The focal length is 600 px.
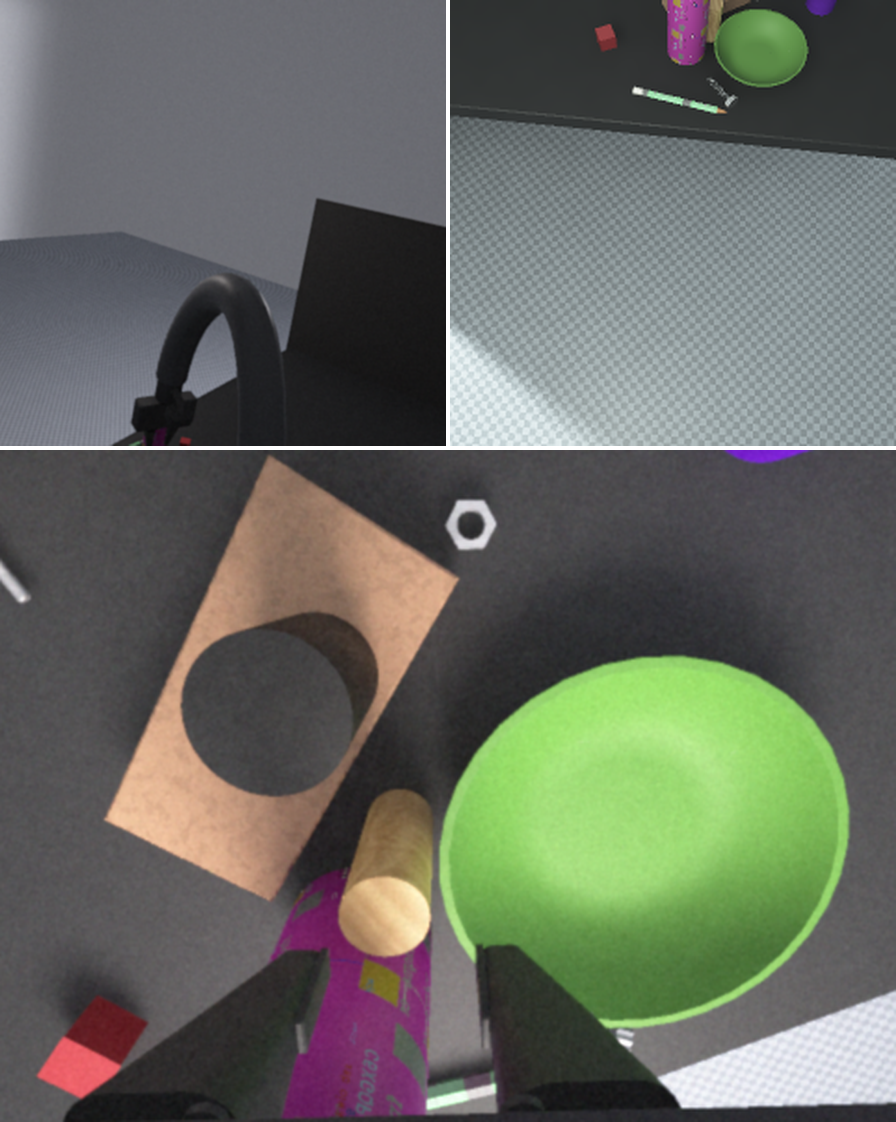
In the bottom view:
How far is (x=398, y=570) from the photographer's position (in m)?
0.163

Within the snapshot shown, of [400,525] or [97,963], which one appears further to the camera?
[97,963]

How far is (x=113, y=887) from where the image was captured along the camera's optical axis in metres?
0.223

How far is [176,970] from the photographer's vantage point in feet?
0.774

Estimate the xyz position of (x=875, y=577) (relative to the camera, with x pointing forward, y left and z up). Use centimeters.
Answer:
(18.9, -13.5, 6.6)

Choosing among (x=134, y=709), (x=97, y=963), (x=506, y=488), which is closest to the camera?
(x=506, y=488)

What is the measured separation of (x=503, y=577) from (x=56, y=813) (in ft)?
0.573

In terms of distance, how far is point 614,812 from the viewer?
0.211m

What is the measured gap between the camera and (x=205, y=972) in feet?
0.775

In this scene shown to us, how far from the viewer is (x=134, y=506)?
181 millimetres

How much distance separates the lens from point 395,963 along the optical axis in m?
0.173

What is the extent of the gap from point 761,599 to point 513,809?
0.341 feet

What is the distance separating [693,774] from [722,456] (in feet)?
0.320

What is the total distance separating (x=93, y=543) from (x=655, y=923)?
22.6cm

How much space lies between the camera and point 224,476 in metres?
0.178

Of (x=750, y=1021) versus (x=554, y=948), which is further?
(x=750, y=1021)

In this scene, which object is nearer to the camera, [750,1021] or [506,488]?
[506,488]

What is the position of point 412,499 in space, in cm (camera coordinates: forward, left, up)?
(18.1, 1.1, 8.6)

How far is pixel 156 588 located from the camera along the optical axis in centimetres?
18.8

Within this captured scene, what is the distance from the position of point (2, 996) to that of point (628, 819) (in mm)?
251

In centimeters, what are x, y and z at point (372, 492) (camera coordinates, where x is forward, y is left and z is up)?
(18.0, 2.3, 8.7)

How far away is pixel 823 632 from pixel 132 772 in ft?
0.727

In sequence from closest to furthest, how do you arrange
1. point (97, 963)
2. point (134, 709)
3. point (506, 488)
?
point (506, 488) < point (134, 709) < point (97, 963)
